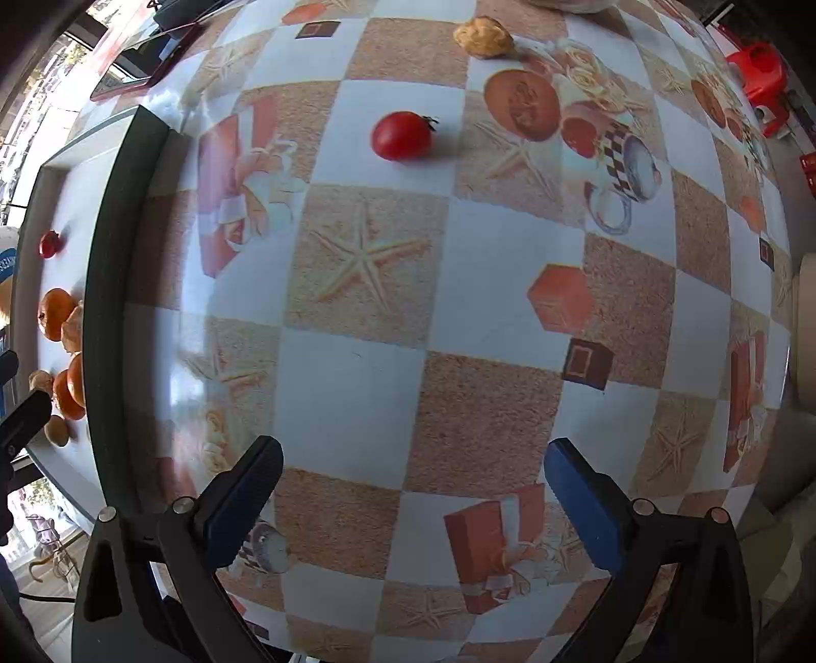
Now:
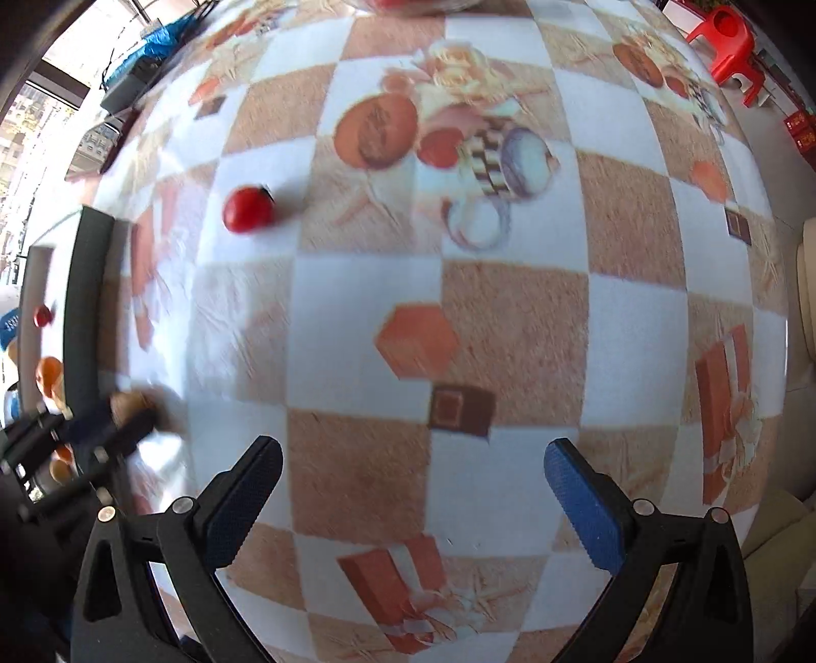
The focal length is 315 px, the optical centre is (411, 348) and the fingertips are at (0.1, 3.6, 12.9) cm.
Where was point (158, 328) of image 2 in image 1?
[241, 250]
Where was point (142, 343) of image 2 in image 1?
[209, 268]
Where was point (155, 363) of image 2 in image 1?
[229, 292]
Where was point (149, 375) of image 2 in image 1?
[216, 305]
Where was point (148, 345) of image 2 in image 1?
[220, 270]
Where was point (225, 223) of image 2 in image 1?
[374, 144]
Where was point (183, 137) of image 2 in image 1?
[282, 52]
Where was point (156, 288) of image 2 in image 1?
[242, 204]
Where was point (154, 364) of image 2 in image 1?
[228, 293]
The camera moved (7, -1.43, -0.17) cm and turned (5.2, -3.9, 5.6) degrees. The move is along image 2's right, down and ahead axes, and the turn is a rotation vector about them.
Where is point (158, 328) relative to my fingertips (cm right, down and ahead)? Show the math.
Same point in image 1: (241, 250)
Lens distortion: too large to triangulate
Depth by eye ≈ 13.6 cm
Right of the camera ≈ -14.3 cm
Down from the camera ≈ -1.1 cm
Offset = (right, down, depth) − fingertips = (-14.3, -1.1, 13.6) − (0.1, 3.6, 12.9) = (-14.4, -4.7, 0.7) cm
If I closed now, would that point be between the fingertips? no
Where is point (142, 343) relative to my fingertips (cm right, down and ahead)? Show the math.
Same point in image 1: (209, 268)
Lens distortion: too large to triangulate
Depth by eye ≈ 13.7 cm
Right of the camera ≈ -16.0 cm
Down from the camera ≈ -0.3 cm
Offset = (right, down, depth) − fingertips = (-16.0, -0.3, 13.7) − (0.1, 3.6, 12.9) = (-16.1, -3.9, 0.8) cm
If I closed now, would that point be between the fingertips? no
